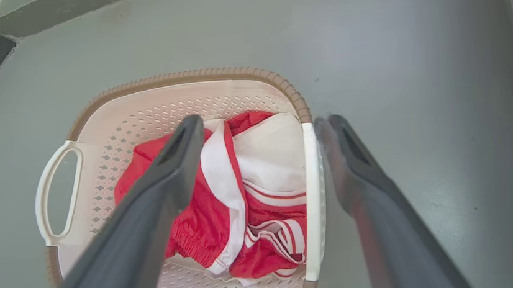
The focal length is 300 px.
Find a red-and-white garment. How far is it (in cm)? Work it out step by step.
Pixel: (240, 228)
Edges: (234, 277), (241, 114)
Size in the image = √((241 − 234)² + (277 − 114)²) = 163 px
Real size ≈ 17.9 cm
Depth = focal length × real size ÷ size in the image = 300 × 17.9 ÷ 163 = 32.9 cm
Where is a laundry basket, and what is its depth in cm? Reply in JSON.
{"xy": [137, 112], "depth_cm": 36.2}
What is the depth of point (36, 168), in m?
0.560
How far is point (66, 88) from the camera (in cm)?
59.7
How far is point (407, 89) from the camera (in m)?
0.343
